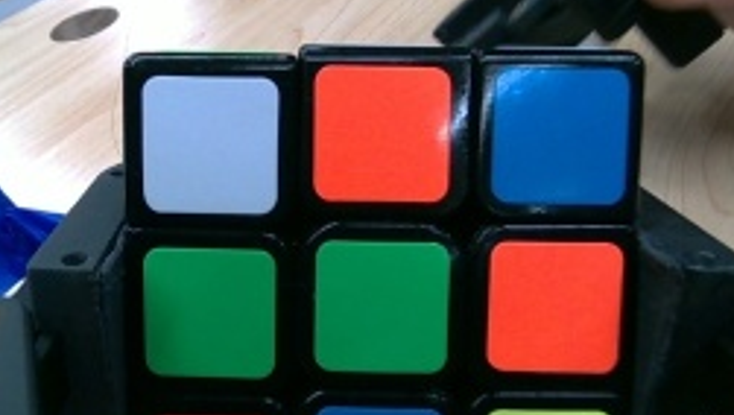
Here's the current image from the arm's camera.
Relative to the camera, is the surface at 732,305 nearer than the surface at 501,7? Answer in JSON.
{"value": true}

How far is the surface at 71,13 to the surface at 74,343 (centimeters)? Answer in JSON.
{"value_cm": 43.2}

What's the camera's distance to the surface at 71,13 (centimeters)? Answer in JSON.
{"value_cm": 43.2}

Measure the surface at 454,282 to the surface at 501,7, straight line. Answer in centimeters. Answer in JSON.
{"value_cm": 18.6}

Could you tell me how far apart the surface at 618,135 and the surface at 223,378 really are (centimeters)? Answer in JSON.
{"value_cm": 5.8}

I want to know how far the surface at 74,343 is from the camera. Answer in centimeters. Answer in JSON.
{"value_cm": 7.2}

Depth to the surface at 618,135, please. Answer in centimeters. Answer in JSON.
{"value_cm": 8.1}

